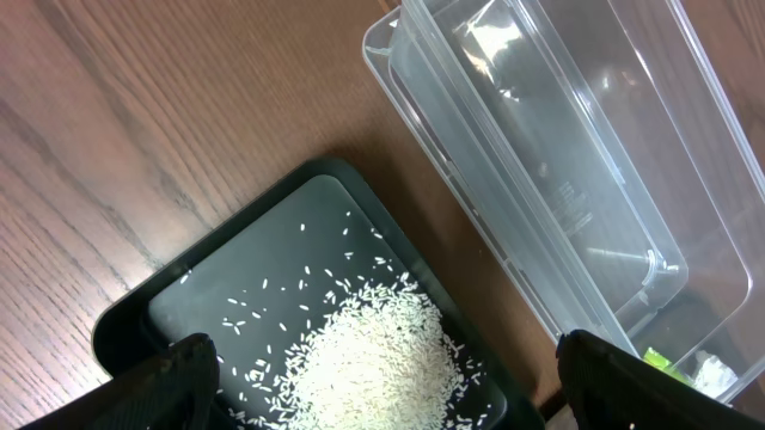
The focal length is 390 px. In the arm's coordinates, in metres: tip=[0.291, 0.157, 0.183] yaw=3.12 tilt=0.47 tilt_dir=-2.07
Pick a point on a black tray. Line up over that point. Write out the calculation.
Black tray: at (147, 321)
Spot straight below the gripper: (323, 252)
Error right in the image: about -0.117 m
Error up in the image: about -0.046 m
Image right, in the arm's axes = (cos(yaw), sin(yaw)) = (cos(3.12), sin(3.12)) = (-1.000, 0.022)
Image up, in the arm's axes = (-sin(yaw), cos(yaw)) = (-0.022, -1.000)
Move = error right * image right + error up * image up = -0.117 * (-1.000, 0.022) + (-0.046) * (-0.022, -1.000) = (0.118, 0.043) m
New position = tip + move = (0.291, 0.157) + (0.118, 0.043) = (0.409, 0.200) m
Length of the move = sqrt(0.118^2 + 0.043^2) = 0.126 m
Lined up to begin with (within 0.02 m)? 0.126 >= 0.02, so no
